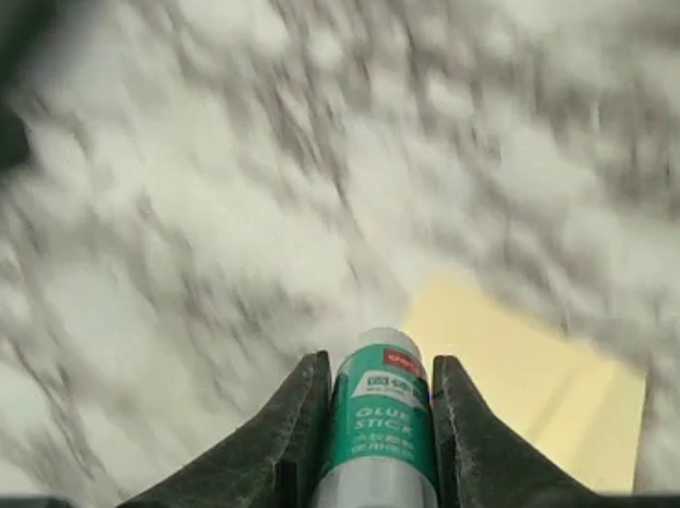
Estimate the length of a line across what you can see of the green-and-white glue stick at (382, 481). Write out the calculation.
Real span ~ 1.8 cm
Opposite edges: (321, 469), (437, 492)
Span in the image = sqrt((437 - 321)**2 + (492 - 469)**2) = 118 px
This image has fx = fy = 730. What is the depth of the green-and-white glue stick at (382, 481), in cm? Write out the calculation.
Distance from the camera = focal length * real span / span in the image = 730 * 1.8 / 118 = 11.1 cm
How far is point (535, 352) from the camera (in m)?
0.370
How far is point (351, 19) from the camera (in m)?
0.453
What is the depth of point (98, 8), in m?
0.511
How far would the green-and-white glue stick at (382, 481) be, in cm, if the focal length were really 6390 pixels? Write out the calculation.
Distance from the camera = focal length * real span / span in the image = 6390 * 1.8 / 118 = 97.5 cm
